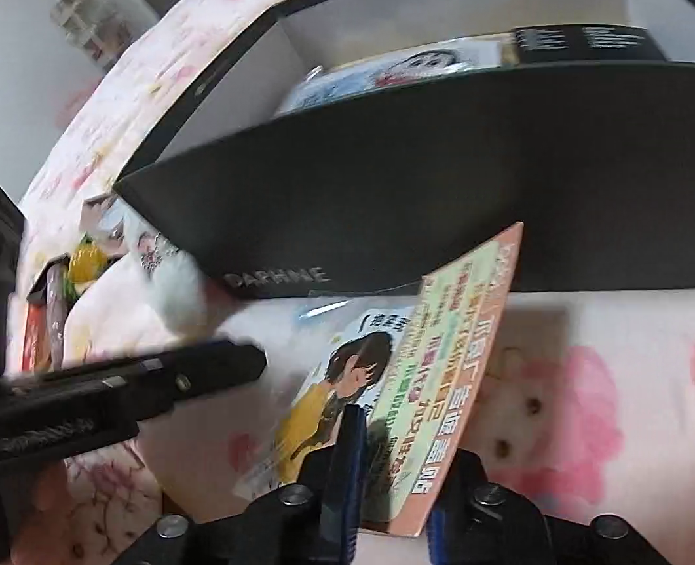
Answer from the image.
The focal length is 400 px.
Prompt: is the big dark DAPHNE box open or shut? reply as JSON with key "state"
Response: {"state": "open"}

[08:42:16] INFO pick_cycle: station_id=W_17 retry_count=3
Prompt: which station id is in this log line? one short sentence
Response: The station id is W_17.

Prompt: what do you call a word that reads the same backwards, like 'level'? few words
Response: A palindrome

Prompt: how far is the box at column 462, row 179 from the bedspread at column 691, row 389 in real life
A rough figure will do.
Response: approximately 0.12 m

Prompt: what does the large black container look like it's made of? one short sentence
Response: It looks like it's made of cardboard.

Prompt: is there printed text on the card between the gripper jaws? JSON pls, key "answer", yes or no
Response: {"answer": "yes"}

